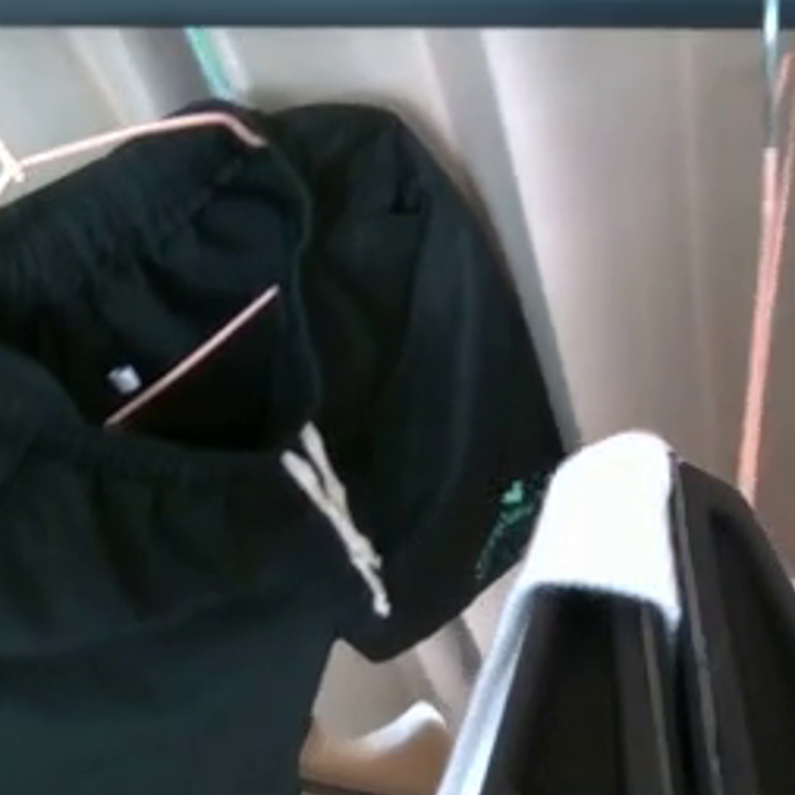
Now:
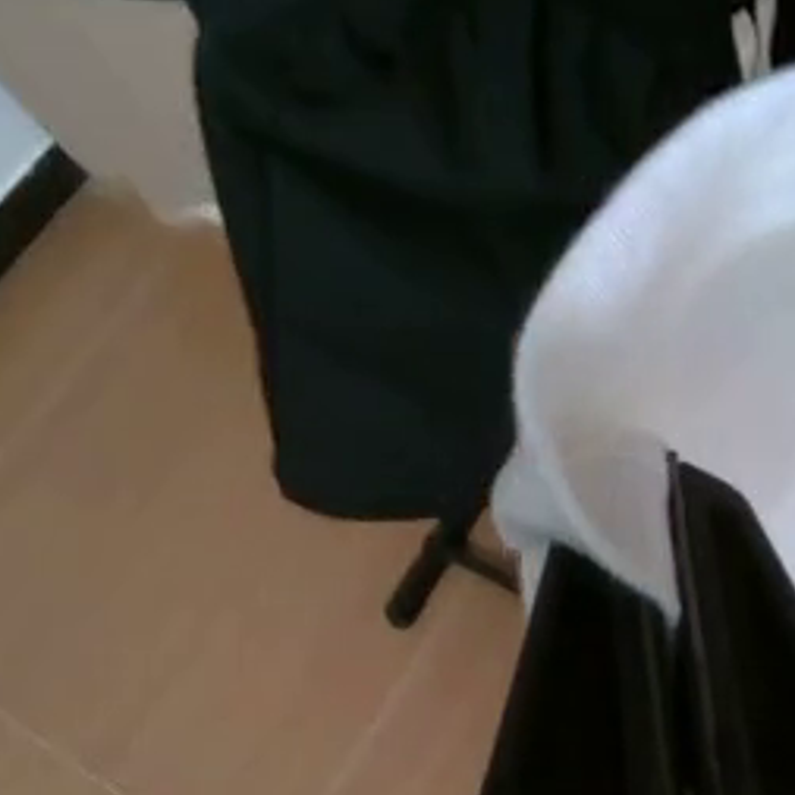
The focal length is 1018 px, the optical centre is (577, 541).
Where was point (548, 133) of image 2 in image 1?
[143, 577]
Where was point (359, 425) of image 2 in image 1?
out of view
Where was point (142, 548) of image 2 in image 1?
out of view
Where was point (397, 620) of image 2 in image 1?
out of view
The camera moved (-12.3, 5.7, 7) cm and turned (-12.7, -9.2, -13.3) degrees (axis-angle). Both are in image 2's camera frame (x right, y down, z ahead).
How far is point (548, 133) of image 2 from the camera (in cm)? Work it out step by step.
Match in image 1: (143, 577)
Lens distortion: small
Corrected for the turn = (143, 577) rotated by (12.7, 9.2, 13.3) degrees = (345, 274)
Shift in x = 345 - 548 = -203 px
Pixels from centre = 345 - 577 = -232 px
Depth = (focal length × move right - pixels from centre × move ahead) / shift = (1018 × (-12.3) - (-232) × 7) / (-203) = (-12521.4 - (-1624)) / (-203) = -10897.4 / (-203) = 53.7 cm
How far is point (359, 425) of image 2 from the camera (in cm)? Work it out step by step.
Match in image 1: out of view, so can't triangulate
Depth by eye ≈ 64.1 cm
